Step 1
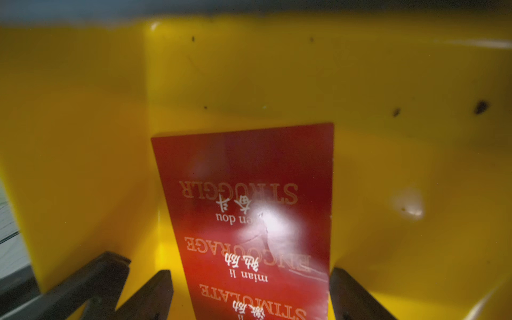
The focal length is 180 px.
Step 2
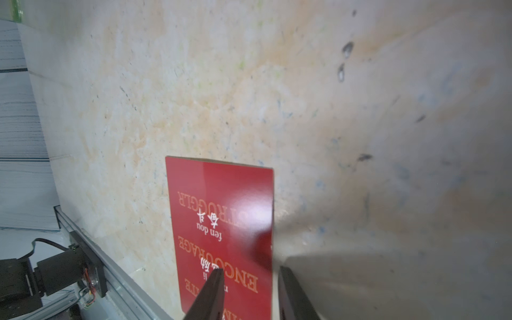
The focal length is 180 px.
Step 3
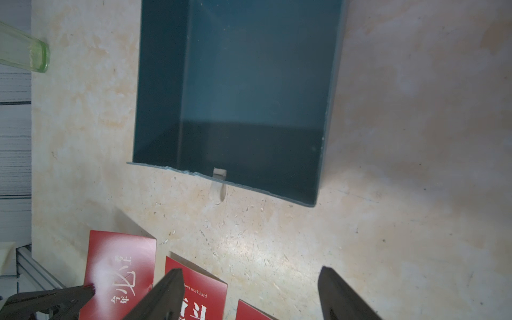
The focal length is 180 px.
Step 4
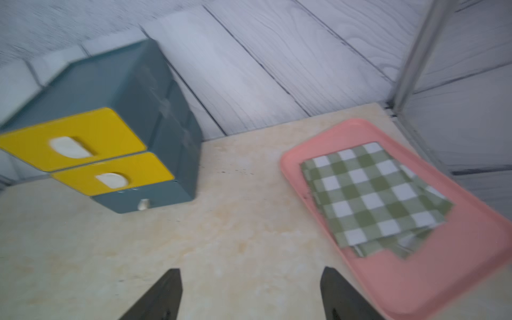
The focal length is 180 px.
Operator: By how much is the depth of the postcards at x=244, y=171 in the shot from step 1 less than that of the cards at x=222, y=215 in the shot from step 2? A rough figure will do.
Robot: 0.03 m
